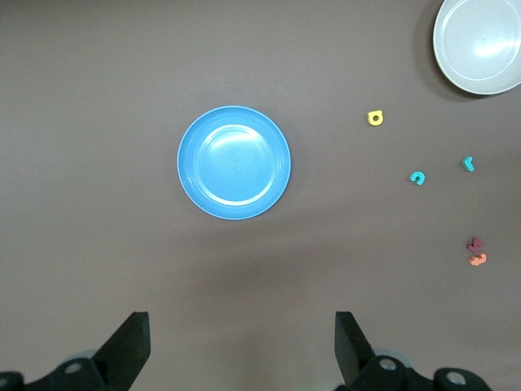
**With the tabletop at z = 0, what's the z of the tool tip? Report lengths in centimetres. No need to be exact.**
42

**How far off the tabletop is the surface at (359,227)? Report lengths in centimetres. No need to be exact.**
0

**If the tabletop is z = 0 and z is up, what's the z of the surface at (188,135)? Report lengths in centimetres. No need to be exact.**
2

